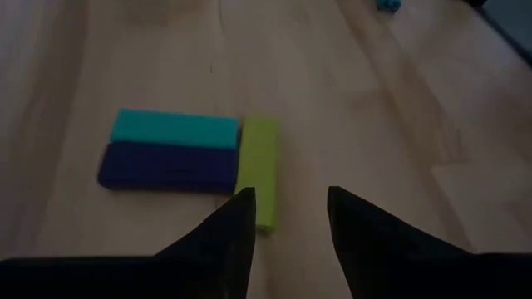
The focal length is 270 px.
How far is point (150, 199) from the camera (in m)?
0.157
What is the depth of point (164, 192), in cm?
16.1
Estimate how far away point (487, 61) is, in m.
0.292
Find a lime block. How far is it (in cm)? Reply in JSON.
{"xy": [258, 170], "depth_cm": 16.3}
